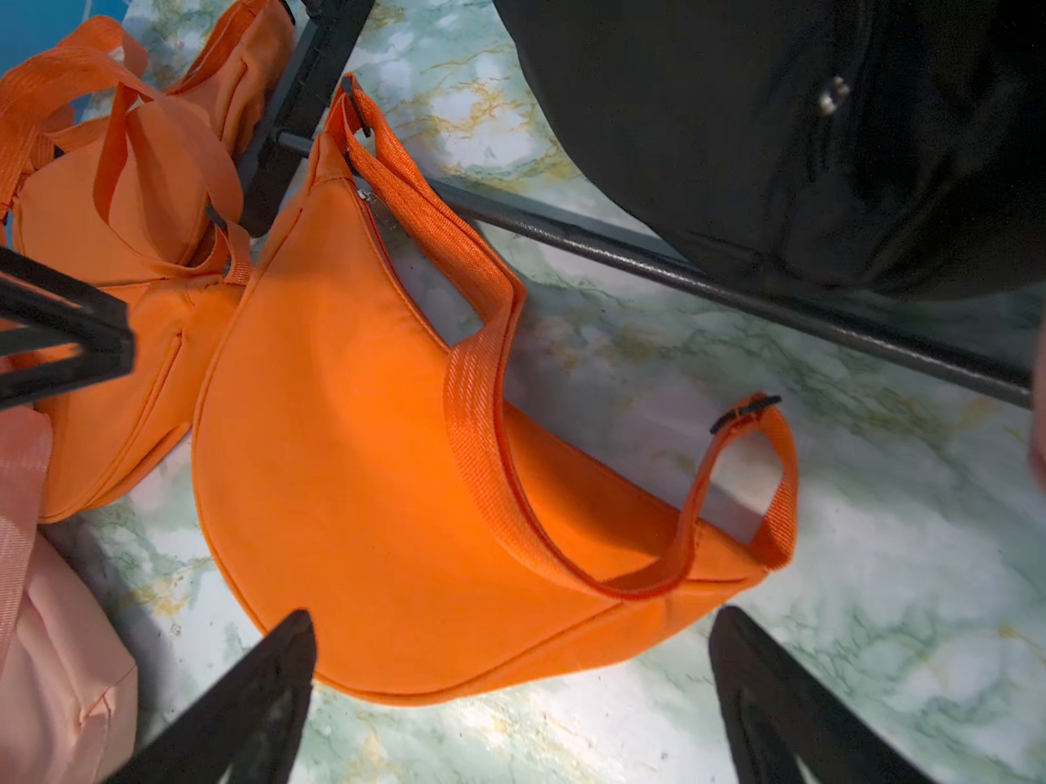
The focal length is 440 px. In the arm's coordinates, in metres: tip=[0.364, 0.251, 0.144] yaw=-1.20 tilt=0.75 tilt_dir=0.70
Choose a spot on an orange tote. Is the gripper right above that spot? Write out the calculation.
Orange tote: at (479, 564)
Where the gripper would land: (549, 587)
Error right in the picture: about -0.040 m
Error up in the picture: about -0.002 m
Picture right, in the arm's axes = (cos(yaw), sin(yaw)) = (cos(-1.20), sin(-1.20)) = (0.362, -0.932)
Picture up, in the arm's axes = (-sin(yaw), cos(yaw)) = (0.932, 0.362)
Move = error right * picture right + error up * picture up = -0.040 * (0.362, -0.932) + (-0.002) * (0.932, 0.362) = (-0.016, 0.037) m
Target = tip + move = (0.364, 0.251) + (-0.016, 0.037) = (0.348, 0.288) m
Distance to move = sqrt((-0.016)^2 + 0.037^2) = 0.040 m
Lined up (within 0.02 m)? 0.040 >= 0.02, so no
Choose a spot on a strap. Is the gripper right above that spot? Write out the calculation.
Strap: at (448, 240)
Where the gripper would land: (549, 587)
Error right in the picture: about -0.067 m
Error up in the picture: about 0.161 m
Picture right, in the arm's axes = (cos(yaw), sin(yaw)) = (cos(-1.20), sin(-1.20)) = (0.362, -0.932)
Picture up, in the arm's axes = (-sin(yaw), cos(yaw)) = (0.932, 0.362)
Move = error right * picture right + error up * picture up = -0.067 * (0.362, -0.932) + 0.161 * (0.932, 0.362) = (0.126, 0.121) m
Target = tip + move = (0.364, 0.251) + (0.126, 0.121) = (0.490, 0.372) m
Distance to move = sqrt(0.126^2 + 0.121^2) = 0.175 m
Lined up (within 0.02 m)? 0.175 >= 0.02, so no
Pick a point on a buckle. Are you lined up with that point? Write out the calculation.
Buckle: at (767, 401)
Where the gripper would land: (549, 587)
Error right in the picture: about 0.089 m
Error up in the picture: about 0.068 m
Picture right, in the arm's axes = (cos(yaw), sin(yaw)) = (cos(-1.20), sin(-1.20)) = (0.362, -0.932)
Picture up, in the arm's axes = (-sin(yaw), cos(yaw)) = (0.932, 0.362)
Move = error right * picture right + error up * picture up = 0.089 * (0.362, -0.932) + 0.068 * (0.932, 0.362) = (0.096, -0.058) m
Target = tip + move = (0.364, 0.251) + (0.096, -0.058) = (0.460, 0.193) m
Distance to move = sqrt(0.096^2 + (-0.058)^2) = 0.112 m
Lined up (within 0.02 m)? 0.112 >= 0.02, so no
